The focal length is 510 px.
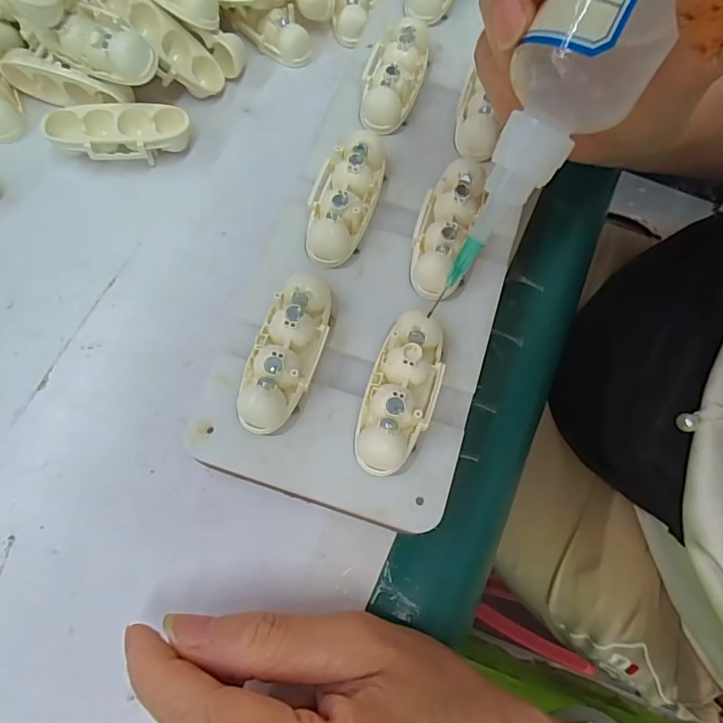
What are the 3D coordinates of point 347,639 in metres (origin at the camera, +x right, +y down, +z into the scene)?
(-0.004, 0.085, 0.156)

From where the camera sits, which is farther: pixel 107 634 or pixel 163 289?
pixel 163 289

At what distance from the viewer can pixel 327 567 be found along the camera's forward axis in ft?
0.635

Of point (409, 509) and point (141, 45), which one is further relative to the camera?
point (141, 45)

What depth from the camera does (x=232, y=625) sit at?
0.155m

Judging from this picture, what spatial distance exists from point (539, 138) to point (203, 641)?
17.8 centimetres

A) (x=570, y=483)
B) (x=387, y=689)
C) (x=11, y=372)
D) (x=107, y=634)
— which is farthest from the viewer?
(x=570, y=483)

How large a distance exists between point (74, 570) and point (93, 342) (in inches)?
3.56

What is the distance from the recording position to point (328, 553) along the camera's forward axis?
196mm

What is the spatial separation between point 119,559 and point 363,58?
250mm

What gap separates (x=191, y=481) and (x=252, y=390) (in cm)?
5.0

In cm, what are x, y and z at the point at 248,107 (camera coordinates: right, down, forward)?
(-5.9, -13.1, 26.6)

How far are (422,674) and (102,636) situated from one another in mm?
114

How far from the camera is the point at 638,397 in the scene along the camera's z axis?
11.37 inches

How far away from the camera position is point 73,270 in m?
0.232

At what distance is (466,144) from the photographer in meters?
0.231

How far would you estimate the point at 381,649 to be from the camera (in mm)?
155

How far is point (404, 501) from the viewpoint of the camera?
18.4 centimetres

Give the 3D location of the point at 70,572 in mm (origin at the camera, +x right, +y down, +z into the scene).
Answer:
(-108, 78, 190)

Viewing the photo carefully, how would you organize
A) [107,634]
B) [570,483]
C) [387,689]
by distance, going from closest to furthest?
1. [387,689]
2. [107,634]
3. [570,483]

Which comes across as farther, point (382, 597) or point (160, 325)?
point (160, 325)

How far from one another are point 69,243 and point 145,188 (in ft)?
0.142

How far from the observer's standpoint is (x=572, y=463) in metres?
0.354
